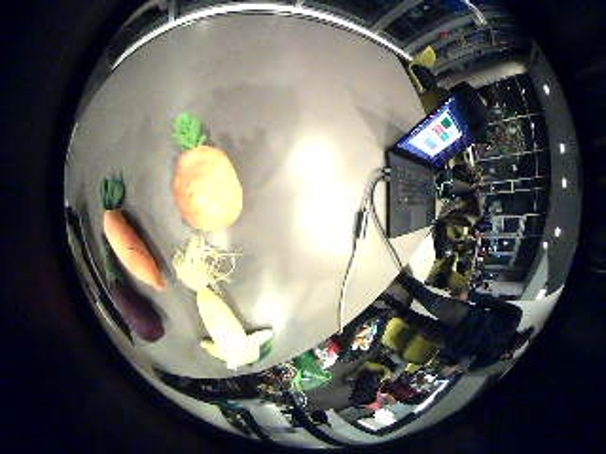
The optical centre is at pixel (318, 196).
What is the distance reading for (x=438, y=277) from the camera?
1.75 metres

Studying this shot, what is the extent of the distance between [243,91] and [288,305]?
42.2 centimetres

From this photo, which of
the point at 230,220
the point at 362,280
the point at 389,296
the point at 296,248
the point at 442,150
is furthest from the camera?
the point at 389,296

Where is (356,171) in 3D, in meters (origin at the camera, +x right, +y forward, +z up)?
(0.083, 0.328, 0.043)

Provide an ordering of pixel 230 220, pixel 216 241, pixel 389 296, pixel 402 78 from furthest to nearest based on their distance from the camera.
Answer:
pixel 389 296 > pixel 402 78 > pixel 216 241 > pixel 230 220

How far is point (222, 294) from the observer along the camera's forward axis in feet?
0.56

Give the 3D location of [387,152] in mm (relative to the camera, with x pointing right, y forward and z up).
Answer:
(188, 379, 106)

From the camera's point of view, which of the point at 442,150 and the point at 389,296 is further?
the point at 389,296

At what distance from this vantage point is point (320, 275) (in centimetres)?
26.2

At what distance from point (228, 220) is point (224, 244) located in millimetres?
83

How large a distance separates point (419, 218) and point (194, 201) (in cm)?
58.3

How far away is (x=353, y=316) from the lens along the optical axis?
0.957 feet

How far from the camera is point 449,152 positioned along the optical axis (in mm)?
414

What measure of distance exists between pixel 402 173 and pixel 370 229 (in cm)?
20.4

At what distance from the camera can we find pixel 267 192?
23.1cm

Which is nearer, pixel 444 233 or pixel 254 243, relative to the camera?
pixel 254 243

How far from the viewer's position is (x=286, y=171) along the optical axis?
24.9cm

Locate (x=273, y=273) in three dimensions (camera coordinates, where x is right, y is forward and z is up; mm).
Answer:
(-84, 220, -148)

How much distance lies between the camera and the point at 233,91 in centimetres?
20.8

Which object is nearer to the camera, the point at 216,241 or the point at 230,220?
the point at 230,220

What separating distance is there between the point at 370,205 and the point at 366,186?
0.156 ft

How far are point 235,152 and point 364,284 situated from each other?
411 millimetres

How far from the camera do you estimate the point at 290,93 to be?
0.26 m
